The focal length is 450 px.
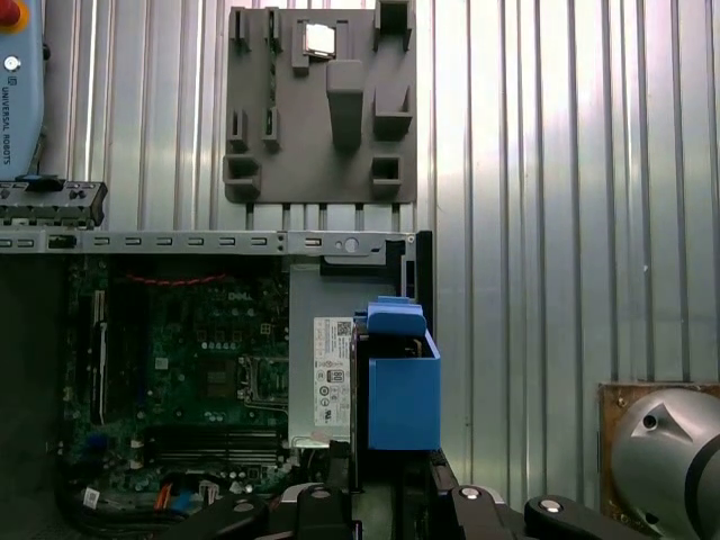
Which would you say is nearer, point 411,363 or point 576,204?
point 411,363

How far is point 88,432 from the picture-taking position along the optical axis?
0.451m

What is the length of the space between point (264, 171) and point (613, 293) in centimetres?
40.1

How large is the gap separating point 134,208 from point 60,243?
0.182 meters

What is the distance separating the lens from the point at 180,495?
1.373 feet

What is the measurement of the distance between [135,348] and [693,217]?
1.996 feet

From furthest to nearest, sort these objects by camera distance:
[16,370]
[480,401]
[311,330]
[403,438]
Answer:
[480,401]
[16,370]
[311,330]
[403,438]

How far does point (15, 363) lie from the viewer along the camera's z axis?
1.279 feet

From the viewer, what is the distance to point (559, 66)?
497 millimetres

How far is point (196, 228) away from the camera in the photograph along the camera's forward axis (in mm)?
477

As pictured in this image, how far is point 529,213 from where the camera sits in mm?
487

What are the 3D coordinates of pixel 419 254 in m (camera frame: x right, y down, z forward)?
(0.041, -0.014, 0.311)

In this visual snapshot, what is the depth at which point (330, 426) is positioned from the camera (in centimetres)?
31.7

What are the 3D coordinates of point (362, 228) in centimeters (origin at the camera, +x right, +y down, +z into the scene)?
(0.3, -5.0, 48.5)

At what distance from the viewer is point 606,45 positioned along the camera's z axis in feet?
1.638

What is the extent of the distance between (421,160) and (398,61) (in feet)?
0.368

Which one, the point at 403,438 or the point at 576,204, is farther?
the point at 576,204
